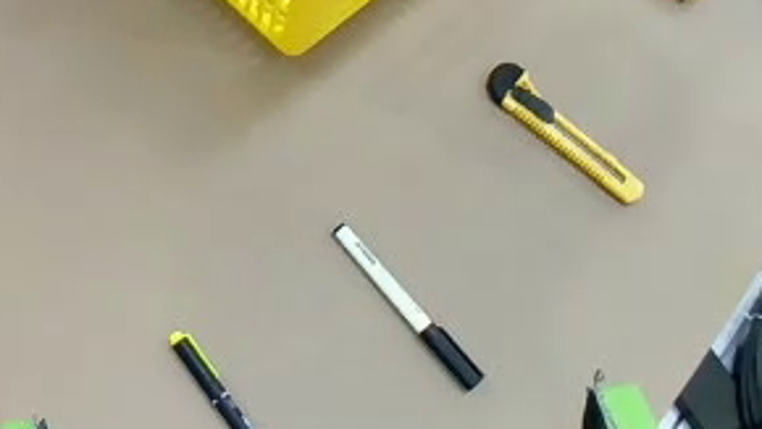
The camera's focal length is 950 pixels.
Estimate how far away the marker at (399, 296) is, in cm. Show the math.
True size ≈ 13.7 cm
Edge pixels: (338, 226), (476, 385)
Apparent size = √((476 − 338)² + (385 − 226)²) = 211 px
Distance = focal length × true size / apparent size = 950 × 13.7 / 211 = 61.7 cm
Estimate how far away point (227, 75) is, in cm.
66.1
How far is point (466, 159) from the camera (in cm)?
66.6
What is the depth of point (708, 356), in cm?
77.6
